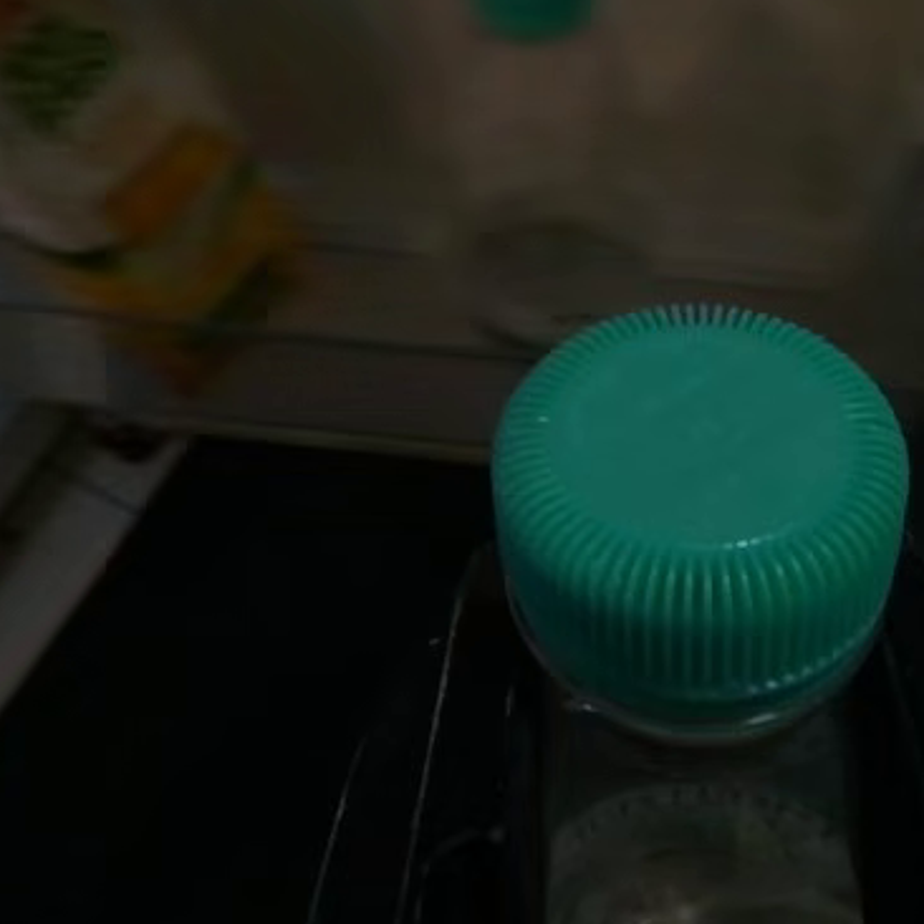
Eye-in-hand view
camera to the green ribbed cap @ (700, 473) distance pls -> I'd estimate 7cm.
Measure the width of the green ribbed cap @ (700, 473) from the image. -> 3cm or so.
